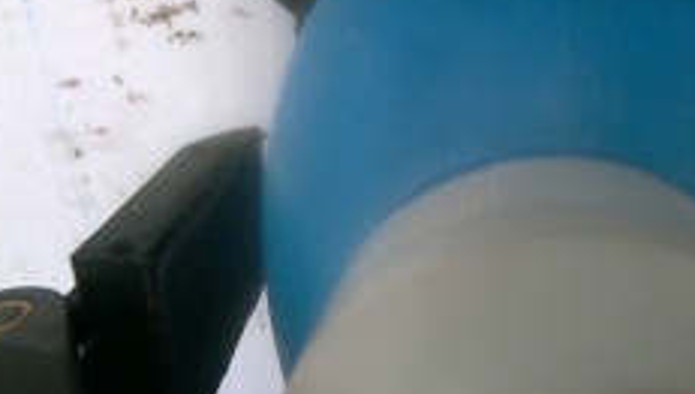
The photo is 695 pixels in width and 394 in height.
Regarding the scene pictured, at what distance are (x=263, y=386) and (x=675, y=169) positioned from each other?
0.30 metres

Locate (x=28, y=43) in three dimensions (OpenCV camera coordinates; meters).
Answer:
(-0.136, -0.067, 0.294)

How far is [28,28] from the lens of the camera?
29.2cm

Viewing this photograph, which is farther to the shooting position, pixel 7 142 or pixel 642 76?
pixel 7 142

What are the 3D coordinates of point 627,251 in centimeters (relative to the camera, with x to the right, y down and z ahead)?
(2.2, 0.4, 5.0)

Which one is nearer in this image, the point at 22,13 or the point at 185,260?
the point at 185,260

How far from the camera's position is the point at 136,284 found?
0.07 meters

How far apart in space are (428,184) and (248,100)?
0.22m

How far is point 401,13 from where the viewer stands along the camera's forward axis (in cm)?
7.2

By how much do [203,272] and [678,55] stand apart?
0.06 m

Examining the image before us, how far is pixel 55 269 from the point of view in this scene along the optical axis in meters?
0.34

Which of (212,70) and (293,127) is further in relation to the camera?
(212,70)

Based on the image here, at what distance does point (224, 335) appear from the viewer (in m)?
0.09

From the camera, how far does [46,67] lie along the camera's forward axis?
29.7 cm

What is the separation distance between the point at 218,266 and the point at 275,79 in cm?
19.6

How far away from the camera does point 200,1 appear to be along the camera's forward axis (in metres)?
0.27

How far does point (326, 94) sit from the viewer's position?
7.8 cm

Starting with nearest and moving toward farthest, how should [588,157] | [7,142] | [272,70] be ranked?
1. [588,157]
2. [272,70]
3. [7,142]

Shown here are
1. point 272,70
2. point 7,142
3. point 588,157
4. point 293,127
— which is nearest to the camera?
point 588,157

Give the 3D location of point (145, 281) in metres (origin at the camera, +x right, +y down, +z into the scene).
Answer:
(-0.022, 0.009, 0.075)

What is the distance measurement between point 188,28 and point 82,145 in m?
0.08

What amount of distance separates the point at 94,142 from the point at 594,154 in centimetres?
27.9

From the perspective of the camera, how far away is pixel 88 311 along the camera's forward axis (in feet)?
0.25
